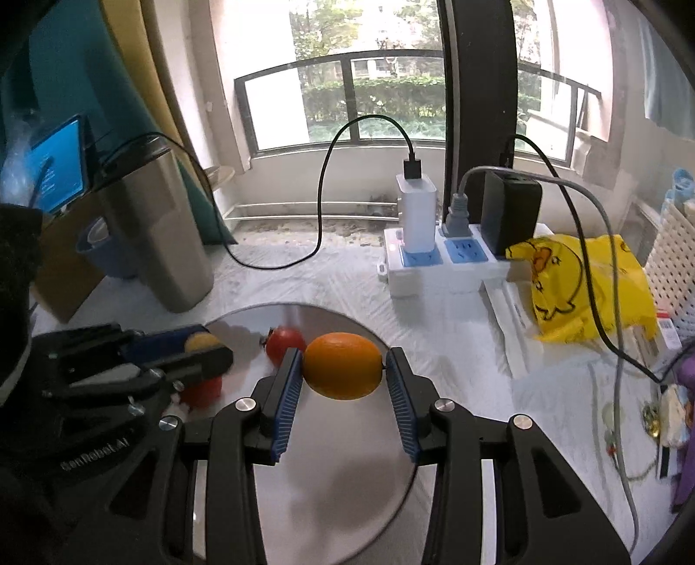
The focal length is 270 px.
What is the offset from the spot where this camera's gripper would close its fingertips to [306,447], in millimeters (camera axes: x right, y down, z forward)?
(-22, 57, 2)

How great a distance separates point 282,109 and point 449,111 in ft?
5.413

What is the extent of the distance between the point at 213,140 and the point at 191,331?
192.4cm

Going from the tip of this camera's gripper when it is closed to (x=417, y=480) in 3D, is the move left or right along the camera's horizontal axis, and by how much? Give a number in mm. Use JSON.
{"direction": "right", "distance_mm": 39}

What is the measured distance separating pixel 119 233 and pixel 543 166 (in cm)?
198.1

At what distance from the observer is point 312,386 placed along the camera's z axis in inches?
4.50

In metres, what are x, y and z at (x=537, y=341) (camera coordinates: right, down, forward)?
(0.129, 0.038, 0.140)

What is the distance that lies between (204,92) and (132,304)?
5.940 ft

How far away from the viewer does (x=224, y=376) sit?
17.1cm

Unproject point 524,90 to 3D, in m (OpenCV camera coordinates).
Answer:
(1.138, -1.220, 1.051)

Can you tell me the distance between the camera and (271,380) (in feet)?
0.301

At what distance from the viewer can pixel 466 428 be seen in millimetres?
64

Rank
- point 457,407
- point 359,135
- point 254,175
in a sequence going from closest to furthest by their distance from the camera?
point 457,407 < point 359,135 < point 254,175

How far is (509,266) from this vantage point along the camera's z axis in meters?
0.192

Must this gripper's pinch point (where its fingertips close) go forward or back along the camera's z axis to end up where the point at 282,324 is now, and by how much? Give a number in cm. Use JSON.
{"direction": "forward", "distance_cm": 5.3}

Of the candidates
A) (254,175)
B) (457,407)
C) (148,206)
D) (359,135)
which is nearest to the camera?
(457,407)

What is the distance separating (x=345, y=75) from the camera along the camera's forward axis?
125.8 centimetres

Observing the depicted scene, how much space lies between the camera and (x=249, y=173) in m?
1.787

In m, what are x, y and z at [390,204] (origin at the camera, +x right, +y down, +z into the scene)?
(0.296, -0.493, 1.599)

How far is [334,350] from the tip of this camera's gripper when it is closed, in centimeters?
2.1

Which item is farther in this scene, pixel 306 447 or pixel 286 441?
pixel 306 447

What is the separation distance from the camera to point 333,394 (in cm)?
11.1

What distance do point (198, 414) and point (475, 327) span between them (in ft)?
0.690

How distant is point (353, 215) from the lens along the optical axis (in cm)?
178.2

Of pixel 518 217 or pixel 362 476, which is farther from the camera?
pixel 518 217

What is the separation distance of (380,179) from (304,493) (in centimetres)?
173.0

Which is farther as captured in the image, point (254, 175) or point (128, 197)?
point (254, 175)
